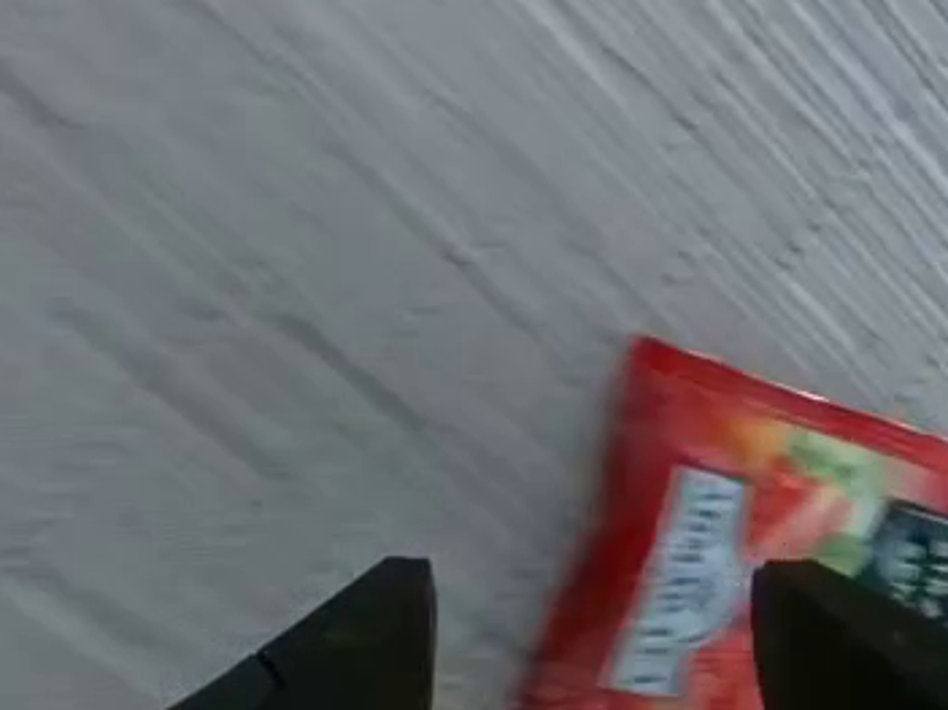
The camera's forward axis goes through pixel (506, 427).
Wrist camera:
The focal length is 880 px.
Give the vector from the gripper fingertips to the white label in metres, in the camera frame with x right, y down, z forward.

(0.015, 0.002, 0.012)

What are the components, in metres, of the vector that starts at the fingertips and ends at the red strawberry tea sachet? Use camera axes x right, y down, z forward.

(0.025, -0.012, 0.013)

